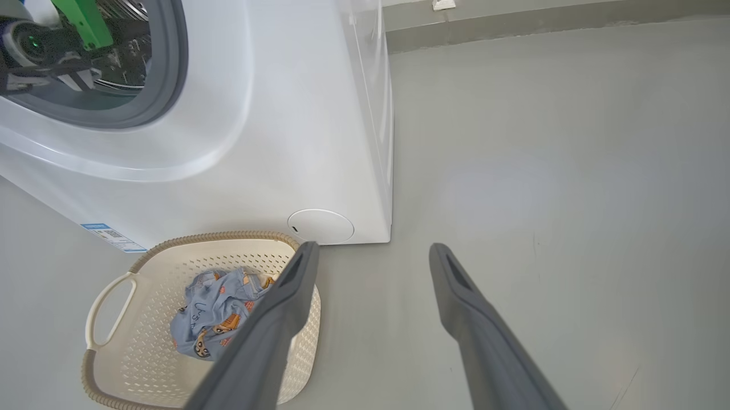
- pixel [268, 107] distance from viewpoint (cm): 27
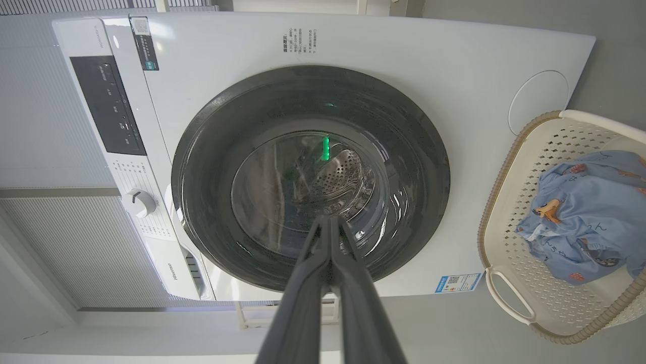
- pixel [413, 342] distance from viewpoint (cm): 102
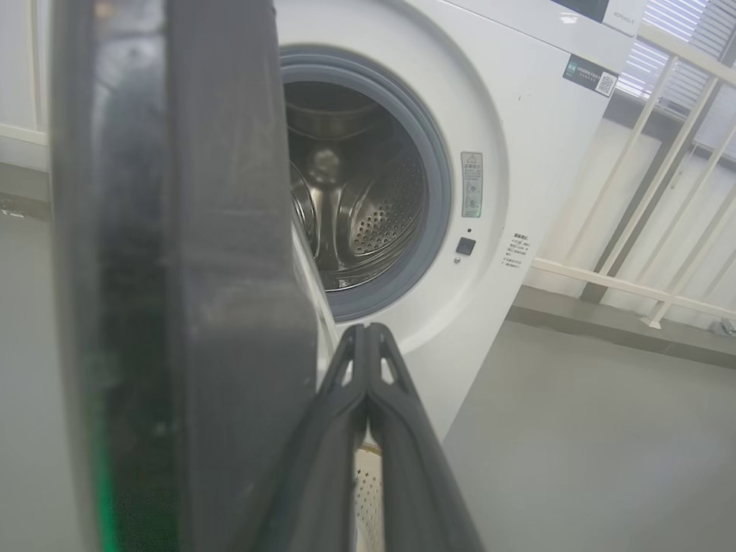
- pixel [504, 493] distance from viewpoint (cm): 70
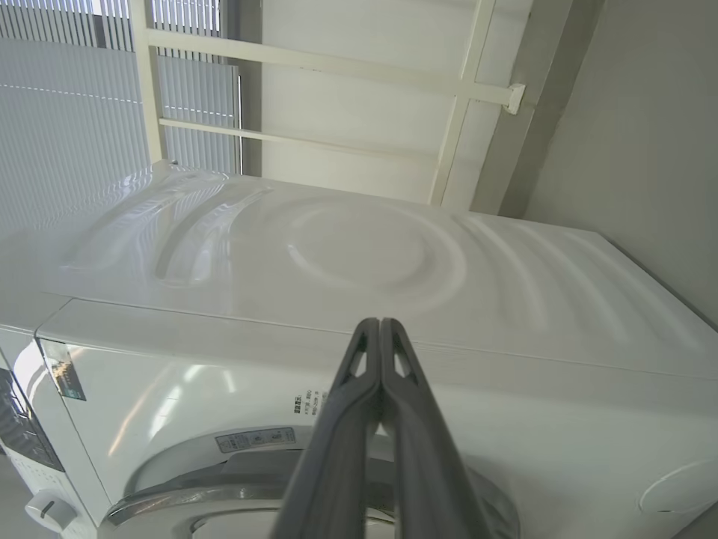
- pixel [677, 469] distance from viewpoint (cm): 30
